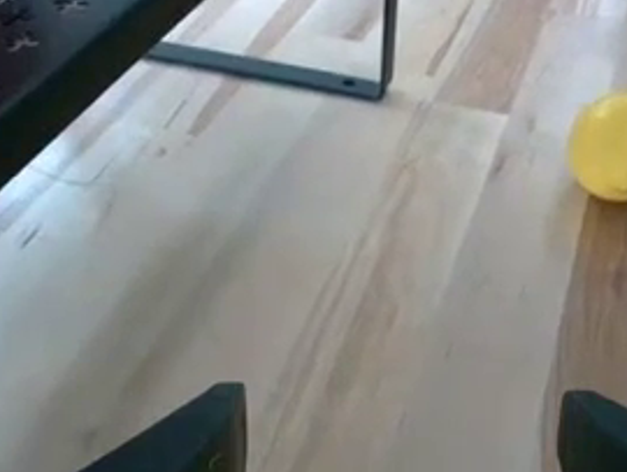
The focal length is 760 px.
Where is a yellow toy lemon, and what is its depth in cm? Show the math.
Location: (623, 136)
Edges: (623, 94), (623, 201)
Span in pixels = 201 − 94 = 107 px
Actual span ≈ 4.5 cm
Depth = focal length × actual span ÷ span in pixels = 760 × 4.5 ÷ 107 = 32.0 cm
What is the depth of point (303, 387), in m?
0.254
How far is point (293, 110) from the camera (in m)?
0.368
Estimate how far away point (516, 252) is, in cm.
29.8
